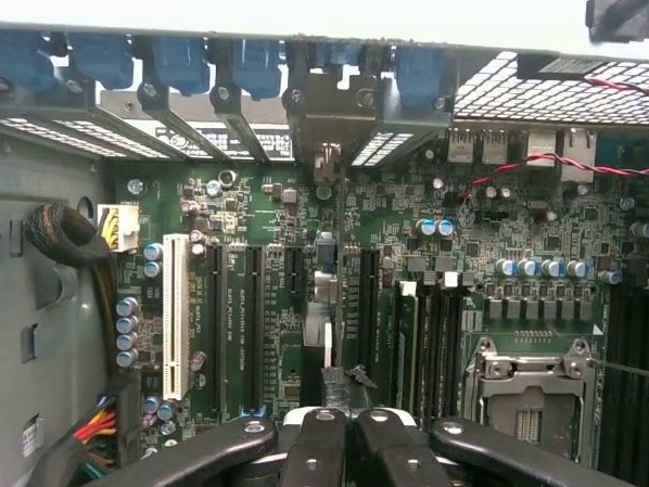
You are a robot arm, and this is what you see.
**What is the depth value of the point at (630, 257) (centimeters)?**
The point at (630, 257) sits about 24.0 cm away.

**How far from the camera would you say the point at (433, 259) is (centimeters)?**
Estimated at 23.4 cm.

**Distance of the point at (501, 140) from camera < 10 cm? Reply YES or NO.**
NO.

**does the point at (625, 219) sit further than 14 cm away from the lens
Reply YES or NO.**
YES.

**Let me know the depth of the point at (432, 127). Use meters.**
The depth is 0.125 m.

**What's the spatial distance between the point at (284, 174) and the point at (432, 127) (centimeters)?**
Best guess: 11.7 cm.

